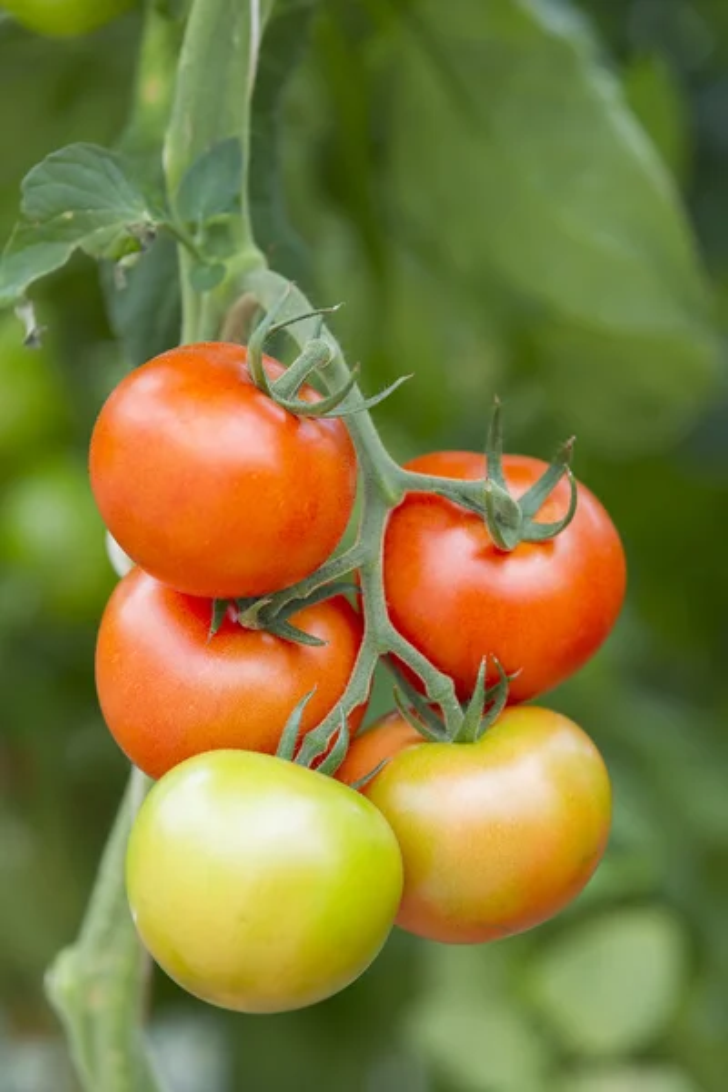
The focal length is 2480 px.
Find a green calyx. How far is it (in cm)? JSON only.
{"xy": [306, 368], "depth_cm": 61.4}
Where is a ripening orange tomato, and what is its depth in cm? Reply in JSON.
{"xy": [495, 825], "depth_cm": 63.6}
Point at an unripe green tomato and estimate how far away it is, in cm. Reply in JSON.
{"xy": [261, 881], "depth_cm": 59.9}
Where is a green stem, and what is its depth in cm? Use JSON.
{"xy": [368, 528], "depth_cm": 64.7}
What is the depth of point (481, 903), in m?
0.64
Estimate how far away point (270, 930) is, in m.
0.60
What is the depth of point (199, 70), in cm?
73.7
